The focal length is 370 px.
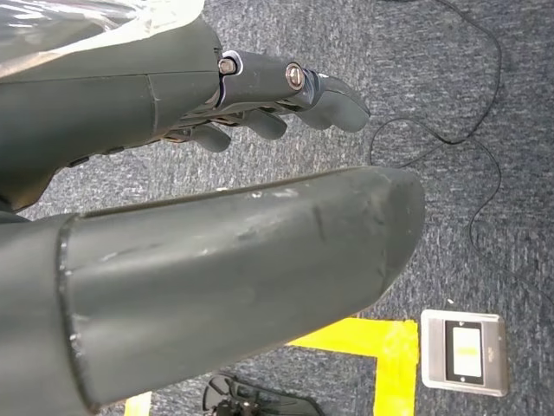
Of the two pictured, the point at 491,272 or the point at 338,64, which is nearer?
the point at 491,272

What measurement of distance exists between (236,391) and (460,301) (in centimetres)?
41.8

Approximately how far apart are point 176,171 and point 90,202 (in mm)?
248

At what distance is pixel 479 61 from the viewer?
0.656 meters

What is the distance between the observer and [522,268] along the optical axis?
57.6cm

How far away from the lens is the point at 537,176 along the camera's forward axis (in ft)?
1.945

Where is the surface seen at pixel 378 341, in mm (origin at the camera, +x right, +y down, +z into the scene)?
(171, 224, 627)

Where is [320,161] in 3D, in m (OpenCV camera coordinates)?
(0.083, -0.089, 0.720)

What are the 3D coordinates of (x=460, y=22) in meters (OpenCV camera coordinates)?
(0.332, -0.336, 0.681)

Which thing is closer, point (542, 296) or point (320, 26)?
point (542, 296)

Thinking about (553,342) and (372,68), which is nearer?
(553,342)

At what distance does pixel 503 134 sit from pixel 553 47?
167 millimetres

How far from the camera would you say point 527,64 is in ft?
2.068

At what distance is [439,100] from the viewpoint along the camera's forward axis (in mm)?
667

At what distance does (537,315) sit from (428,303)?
0.494ft

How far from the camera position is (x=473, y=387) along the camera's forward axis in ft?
1.854

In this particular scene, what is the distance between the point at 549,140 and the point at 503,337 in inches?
12.54

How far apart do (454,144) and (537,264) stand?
22.9 centimetres

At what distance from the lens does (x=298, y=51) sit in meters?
0.775

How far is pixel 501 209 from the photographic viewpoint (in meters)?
0.601

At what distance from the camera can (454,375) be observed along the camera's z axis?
57.5 centimetres
